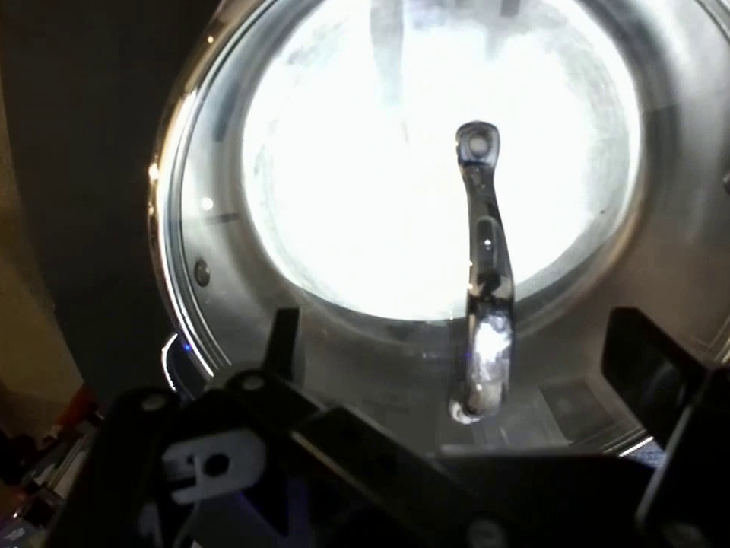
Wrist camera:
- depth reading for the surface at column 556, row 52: 29.3 cm
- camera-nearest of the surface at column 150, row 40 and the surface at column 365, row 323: the surface at column 150, row 40
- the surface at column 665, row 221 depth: 29.6 cm
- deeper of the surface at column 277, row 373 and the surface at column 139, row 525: the surface at column 277, row 373
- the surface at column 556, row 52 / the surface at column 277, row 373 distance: 24.8 cm
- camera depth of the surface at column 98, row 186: 33.3 cm
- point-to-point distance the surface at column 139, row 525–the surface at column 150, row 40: 28.5 cm
